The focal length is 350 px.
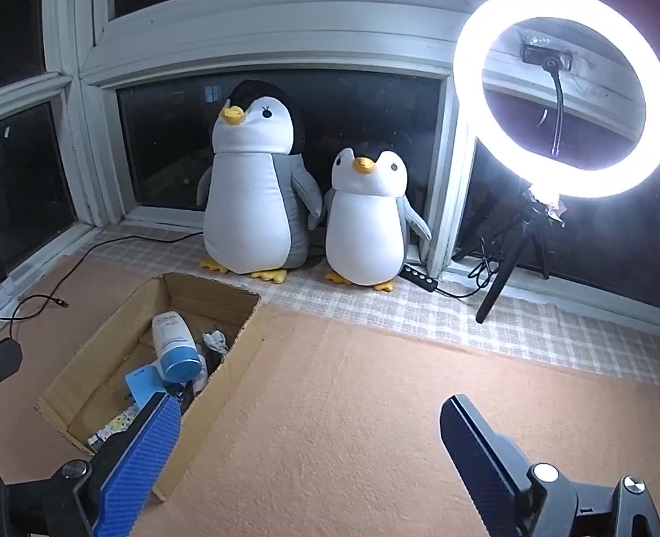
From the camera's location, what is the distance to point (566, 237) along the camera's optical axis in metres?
0.515

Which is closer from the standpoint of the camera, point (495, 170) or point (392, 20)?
point (392, 20)

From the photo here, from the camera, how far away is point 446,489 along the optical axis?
0.907 ft

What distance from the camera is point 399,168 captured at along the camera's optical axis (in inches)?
17.87

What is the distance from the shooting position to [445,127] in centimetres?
45.4

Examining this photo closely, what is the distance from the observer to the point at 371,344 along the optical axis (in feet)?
1.434

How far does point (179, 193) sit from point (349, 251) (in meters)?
0.429

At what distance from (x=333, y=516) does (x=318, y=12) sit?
580mm

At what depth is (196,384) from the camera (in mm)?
344

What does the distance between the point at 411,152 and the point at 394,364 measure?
1.060 feet

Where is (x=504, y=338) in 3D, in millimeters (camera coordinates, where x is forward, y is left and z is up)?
(453, -252, -95)

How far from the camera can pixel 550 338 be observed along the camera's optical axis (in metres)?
0.454

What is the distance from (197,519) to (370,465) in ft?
0.568

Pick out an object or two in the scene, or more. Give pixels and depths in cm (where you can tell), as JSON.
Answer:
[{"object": "tan mat", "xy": [365, 445], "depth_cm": 32.0}, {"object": "lit ring light", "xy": [564, 91]}]

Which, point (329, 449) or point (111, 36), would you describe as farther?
point (111, 36)

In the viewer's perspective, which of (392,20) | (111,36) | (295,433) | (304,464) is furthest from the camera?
(111,36)

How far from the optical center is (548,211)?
0.422m

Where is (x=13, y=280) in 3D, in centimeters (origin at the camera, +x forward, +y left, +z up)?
(48.3, 61.8, -0.5)
